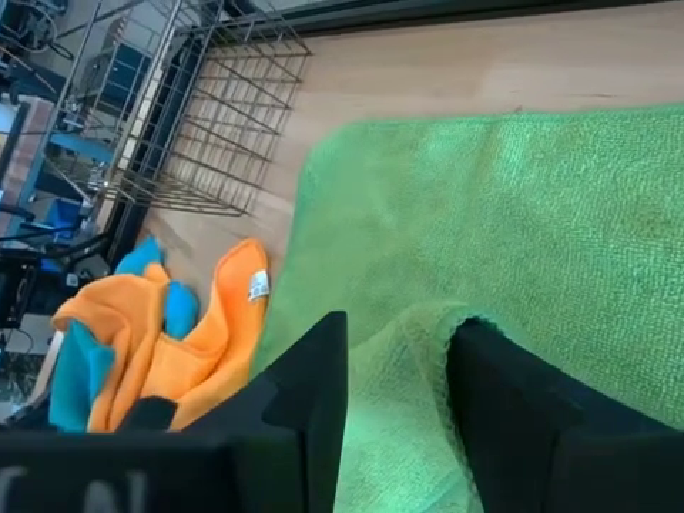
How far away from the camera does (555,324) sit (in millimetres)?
210

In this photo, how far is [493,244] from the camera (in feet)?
0.798

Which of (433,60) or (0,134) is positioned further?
(0,134)

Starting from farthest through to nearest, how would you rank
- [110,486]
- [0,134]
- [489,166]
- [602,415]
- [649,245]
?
[0,134] > [489,166] > [649,245] > [602,415] > [110,486]

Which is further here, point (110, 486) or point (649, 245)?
point (649, 245)

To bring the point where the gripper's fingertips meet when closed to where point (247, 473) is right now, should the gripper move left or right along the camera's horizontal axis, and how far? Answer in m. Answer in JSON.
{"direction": "left", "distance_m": 0.022}

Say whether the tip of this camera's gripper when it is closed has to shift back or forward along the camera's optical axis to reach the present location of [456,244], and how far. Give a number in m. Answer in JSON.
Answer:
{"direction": "forward", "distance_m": 0.152}

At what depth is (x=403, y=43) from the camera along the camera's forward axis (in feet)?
1.106

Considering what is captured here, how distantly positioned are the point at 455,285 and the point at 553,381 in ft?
0.611

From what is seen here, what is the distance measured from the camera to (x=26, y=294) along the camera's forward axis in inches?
21.26

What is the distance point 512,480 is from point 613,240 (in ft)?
0.544

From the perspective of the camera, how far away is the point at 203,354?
39.0 centimetres

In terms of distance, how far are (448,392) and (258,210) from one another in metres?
0.346

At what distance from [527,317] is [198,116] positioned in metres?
0.489

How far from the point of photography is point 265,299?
37.7 cm

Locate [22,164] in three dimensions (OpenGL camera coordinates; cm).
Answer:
(-124.1, 35.7, -183.4)

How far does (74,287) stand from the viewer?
59.0 cm

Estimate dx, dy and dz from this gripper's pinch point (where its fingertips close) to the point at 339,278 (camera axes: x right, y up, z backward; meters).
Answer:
(-0.016, 0.003, -0.214)

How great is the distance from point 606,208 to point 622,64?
7.4 cm

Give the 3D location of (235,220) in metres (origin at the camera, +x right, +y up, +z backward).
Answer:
(-0.101, 0.035, -0.448)

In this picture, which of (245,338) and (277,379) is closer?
(277,379)

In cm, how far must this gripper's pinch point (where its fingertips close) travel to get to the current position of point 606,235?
14.3

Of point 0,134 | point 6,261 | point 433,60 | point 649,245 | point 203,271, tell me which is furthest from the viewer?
point 0,134

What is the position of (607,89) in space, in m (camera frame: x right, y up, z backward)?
(0.130, 0.082, -0.219)

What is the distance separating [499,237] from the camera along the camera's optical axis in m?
0.242

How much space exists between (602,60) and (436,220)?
117mm

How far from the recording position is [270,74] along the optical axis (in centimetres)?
46.9
